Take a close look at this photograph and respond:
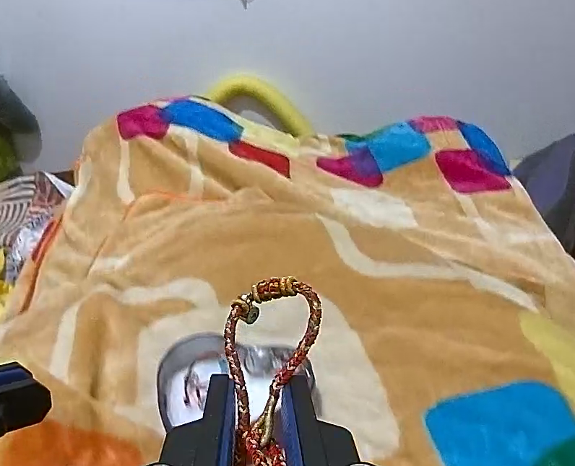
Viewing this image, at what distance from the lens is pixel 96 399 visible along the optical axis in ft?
0.92

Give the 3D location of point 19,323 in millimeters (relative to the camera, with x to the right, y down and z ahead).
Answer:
(-273, 87, 389)

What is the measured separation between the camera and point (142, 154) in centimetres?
67.2

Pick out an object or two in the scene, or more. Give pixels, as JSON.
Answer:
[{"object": "red braided bracelet", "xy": [271, 350]}]

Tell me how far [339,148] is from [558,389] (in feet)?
2.17

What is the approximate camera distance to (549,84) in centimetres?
130.0

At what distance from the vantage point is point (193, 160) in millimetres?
663

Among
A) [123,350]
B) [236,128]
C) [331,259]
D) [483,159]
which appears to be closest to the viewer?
[123,350]

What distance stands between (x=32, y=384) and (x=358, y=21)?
1.43 m

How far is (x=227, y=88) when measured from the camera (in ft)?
4.78

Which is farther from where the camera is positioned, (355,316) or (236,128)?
(236,128)

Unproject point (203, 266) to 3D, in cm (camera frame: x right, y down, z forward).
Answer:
(-7.4, 2.9, 39.0)

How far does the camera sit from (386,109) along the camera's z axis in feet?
4.80

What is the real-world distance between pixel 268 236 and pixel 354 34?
116.1cm

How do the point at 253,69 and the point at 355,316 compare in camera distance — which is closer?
the point at 355,316

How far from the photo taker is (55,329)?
1.110 ft

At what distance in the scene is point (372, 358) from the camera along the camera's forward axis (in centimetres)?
29.7

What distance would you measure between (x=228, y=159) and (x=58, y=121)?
4.334 feet
